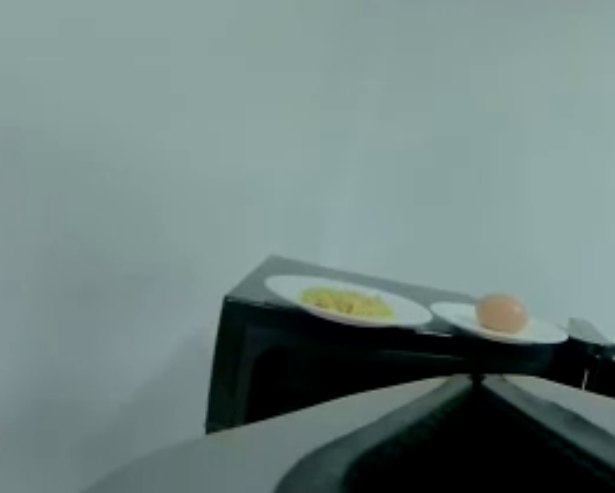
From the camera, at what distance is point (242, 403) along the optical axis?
295mm

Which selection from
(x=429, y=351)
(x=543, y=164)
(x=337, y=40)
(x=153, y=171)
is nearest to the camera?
(x=429, y=351)

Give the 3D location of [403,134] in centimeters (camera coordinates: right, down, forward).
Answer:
(27.8, -34.8, 103.9)

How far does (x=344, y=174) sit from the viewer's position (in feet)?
3.657

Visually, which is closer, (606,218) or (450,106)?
(606,218)

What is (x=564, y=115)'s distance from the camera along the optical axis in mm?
815

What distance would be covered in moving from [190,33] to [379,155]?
2.062 feet

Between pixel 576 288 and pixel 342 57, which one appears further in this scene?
pixel 342 57

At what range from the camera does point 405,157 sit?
1035 millimetres

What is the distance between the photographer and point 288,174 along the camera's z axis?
105.6 centimetres

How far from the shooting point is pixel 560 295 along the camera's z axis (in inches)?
32.61

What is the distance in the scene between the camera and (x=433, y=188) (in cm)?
99.6

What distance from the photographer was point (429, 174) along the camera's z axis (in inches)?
39.47

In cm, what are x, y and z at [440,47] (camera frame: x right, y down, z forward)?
(38.7, -65.6, 99.3)

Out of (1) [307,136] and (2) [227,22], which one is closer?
(2) [227,22]

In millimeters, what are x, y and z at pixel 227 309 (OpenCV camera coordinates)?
(-62, 48, 296)

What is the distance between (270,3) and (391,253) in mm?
747

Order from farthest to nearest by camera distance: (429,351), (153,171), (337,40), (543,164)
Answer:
1. (337,40)
2. (543,164)
3. (153,171)
4. (429,351)

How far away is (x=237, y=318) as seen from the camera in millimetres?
295

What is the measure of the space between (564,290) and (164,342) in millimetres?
1019

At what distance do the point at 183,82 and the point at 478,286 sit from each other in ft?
2.888

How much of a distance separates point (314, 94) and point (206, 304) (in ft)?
2.143

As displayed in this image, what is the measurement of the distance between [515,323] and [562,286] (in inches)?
29.18
